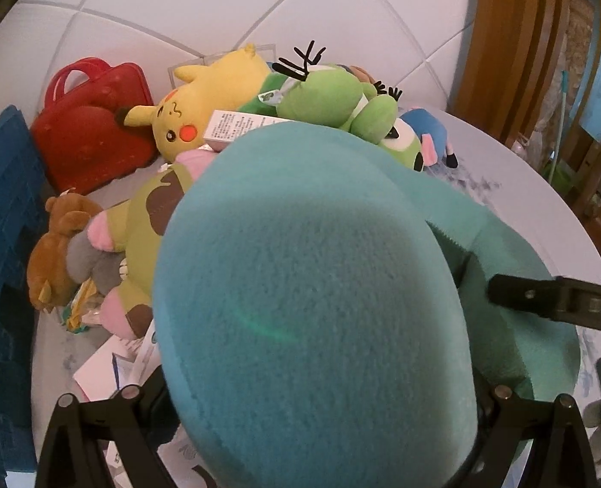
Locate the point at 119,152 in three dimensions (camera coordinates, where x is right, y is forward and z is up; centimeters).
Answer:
(-36.6, 41.7, 18.9)

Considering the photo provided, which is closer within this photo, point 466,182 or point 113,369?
point 113,369

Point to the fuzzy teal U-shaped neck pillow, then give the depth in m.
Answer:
(315,306), 0.063 m

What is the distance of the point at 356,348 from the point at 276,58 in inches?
26.22

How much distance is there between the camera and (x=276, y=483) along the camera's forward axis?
0.154 ft

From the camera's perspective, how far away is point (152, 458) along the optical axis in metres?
0.041

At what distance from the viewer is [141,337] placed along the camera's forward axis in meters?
0.155

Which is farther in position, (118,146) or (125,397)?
(118,146)

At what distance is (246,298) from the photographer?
0.211ft

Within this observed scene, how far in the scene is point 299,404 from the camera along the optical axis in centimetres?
5.4

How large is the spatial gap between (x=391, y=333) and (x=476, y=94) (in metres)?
0.925

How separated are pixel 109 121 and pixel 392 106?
0.477 m

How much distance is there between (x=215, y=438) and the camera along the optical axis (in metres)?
0.052

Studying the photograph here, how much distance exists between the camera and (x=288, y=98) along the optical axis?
245 mm

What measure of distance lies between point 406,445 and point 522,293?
110 millimetres

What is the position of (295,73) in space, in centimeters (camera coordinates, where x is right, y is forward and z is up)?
(-0.7, 22.3, 17.0)

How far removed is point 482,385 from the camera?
0.217ft

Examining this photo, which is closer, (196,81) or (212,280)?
(212,280)
